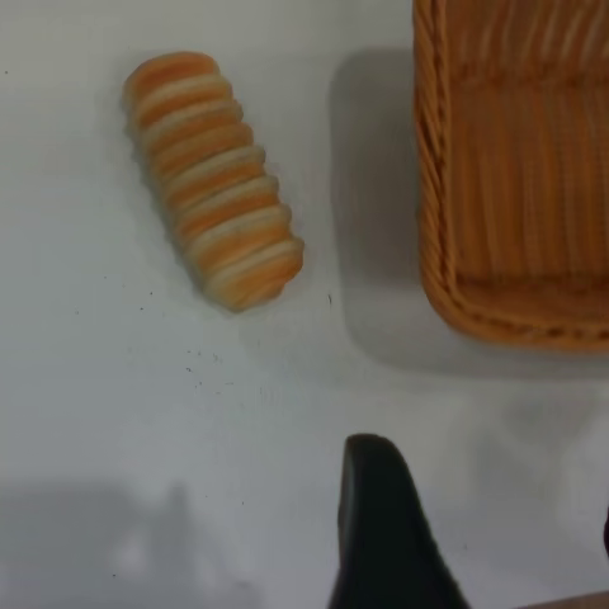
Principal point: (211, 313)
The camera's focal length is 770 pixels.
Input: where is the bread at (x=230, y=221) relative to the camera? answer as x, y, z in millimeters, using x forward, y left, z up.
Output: (405, -10, 48)
